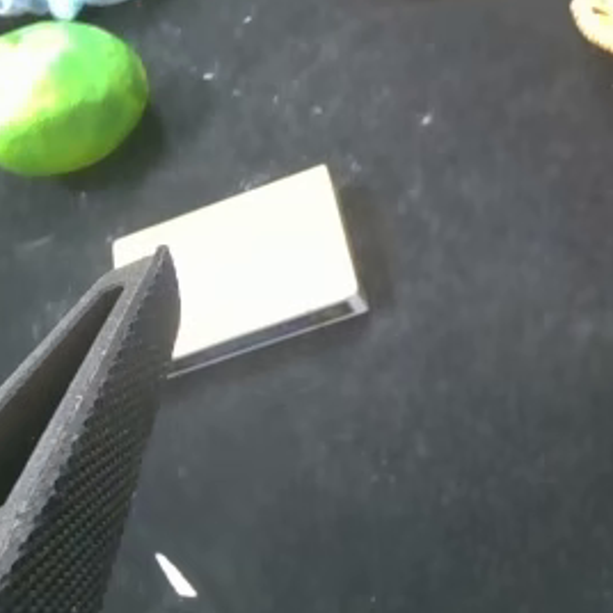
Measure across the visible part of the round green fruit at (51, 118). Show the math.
True span ≈ 6.6 cm
Edges: (51, 21), (51, 174)
Span in pixels = 174 − 21 = 153 px
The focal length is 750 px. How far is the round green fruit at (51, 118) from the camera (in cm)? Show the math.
Distance = focal length × true span / span in pixels = 750 × 6.6 / 153 = 32.4 cm
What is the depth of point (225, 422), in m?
0.288
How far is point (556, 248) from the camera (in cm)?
28.6
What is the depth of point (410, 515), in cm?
25.7
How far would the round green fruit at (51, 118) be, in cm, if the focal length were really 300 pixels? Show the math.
Distance = focal length × true span / span in pixels = 300 × 6.6 / 153 = 12.9 cm
